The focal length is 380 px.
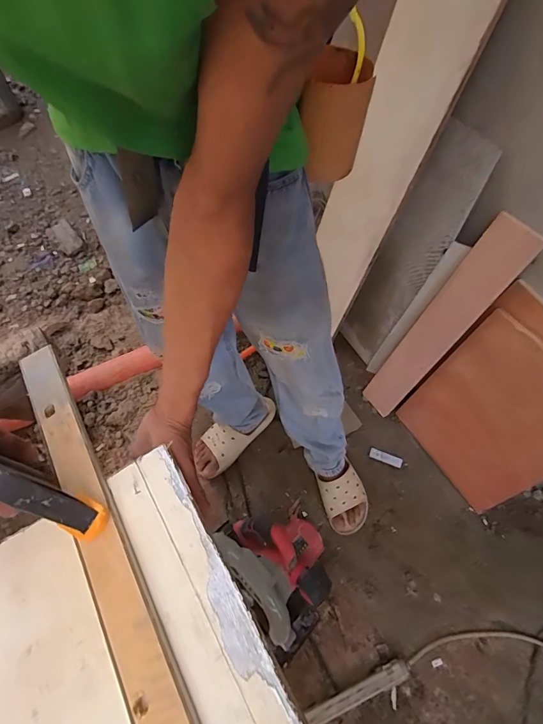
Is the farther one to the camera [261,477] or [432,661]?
[261,477]

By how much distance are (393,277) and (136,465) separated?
779 millimetres

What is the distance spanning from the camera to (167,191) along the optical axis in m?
0.449

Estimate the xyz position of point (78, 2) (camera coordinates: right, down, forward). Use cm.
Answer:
(-7.5, -13.9, 14.9)

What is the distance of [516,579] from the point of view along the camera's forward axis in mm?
818

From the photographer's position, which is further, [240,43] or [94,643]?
[94,643]

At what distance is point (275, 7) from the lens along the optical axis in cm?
17.5

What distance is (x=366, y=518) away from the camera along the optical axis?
925mm

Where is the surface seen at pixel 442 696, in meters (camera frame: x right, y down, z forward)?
(0.333, 0.652, 0.747)

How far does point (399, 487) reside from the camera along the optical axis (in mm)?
948

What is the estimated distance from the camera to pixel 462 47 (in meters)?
0.627

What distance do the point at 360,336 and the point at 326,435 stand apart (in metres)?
0.387

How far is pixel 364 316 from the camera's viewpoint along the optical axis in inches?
42.50

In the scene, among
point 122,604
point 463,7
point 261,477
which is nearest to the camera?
point 122,604

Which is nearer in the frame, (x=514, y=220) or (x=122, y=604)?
(x=122, y=604)

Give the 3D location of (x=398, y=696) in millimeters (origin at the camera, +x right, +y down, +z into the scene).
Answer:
(255, 668, 767)

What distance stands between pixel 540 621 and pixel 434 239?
0.812 meters

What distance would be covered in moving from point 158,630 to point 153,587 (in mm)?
32

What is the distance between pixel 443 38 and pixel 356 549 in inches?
40.14

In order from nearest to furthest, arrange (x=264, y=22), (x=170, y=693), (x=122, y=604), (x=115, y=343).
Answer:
(x=264, y=22) < (x=170, y=693) < (x=122, y=604) < (x=115, y=343)

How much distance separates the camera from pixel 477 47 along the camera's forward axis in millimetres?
613

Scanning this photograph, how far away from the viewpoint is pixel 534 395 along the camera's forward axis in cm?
75.5

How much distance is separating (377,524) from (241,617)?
0.687 meters
